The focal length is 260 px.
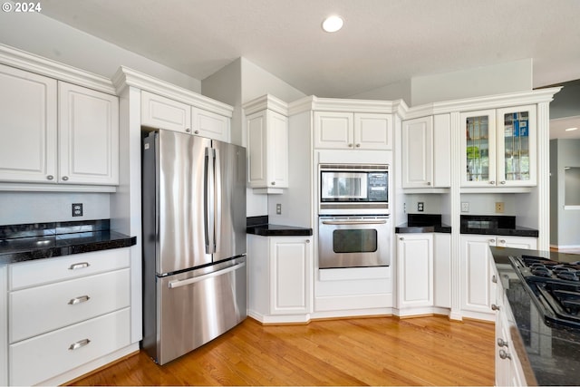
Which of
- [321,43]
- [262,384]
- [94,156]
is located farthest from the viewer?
[321,43]

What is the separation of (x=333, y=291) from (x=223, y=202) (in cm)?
140

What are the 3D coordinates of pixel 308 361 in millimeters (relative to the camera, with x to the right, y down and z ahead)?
(140, 1259, 1938)

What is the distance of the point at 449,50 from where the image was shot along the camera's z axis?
263 centimetres

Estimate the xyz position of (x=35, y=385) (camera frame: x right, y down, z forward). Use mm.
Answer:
(-1548, 1170, 1571)

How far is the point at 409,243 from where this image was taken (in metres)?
2.64

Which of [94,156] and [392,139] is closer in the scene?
[94,156]

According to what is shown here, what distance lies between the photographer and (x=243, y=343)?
7.18ft

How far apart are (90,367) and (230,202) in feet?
5.01

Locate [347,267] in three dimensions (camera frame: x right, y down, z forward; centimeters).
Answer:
(58, 74, 258)

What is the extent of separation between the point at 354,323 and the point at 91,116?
115 inches

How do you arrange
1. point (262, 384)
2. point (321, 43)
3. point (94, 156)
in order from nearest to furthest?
point (262, 384) → point (94, 156) → point (321, 43)

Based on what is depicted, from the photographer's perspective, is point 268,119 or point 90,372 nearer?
point 90,372

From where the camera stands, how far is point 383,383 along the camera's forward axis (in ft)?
5.56

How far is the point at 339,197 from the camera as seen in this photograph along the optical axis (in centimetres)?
259

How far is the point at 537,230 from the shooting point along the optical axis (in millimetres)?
2412

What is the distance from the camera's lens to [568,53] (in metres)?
2.67

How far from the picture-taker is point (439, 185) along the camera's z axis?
2.71m

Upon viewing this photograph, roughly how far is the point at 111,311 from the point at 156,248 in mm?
546

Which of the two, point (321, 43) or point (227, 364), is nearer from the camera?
point (227, 364)

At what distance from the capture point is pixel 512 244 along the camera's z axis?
2.46 meters

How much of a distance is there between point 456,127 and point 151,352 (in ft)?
11.2

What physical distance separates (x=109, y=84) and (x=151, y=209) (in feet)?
3.57
